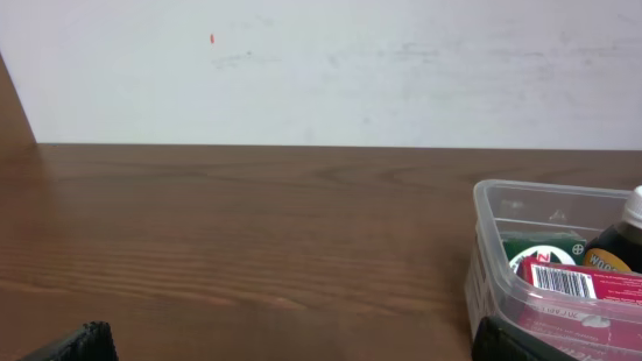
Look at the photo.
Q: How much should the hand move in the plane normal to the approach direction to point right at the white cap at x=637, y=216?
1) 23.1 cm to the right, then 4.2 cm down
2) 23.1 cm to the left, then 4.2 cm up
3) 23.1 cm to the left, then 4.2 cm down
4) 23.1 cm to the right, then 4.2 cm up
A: 1)
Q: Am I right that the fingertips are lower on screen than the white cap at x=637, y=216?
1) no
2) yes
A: 2)
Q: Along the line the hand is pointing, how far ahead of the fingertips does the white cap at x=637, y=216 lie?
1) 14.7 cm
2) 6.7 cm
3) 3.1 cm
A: 1)
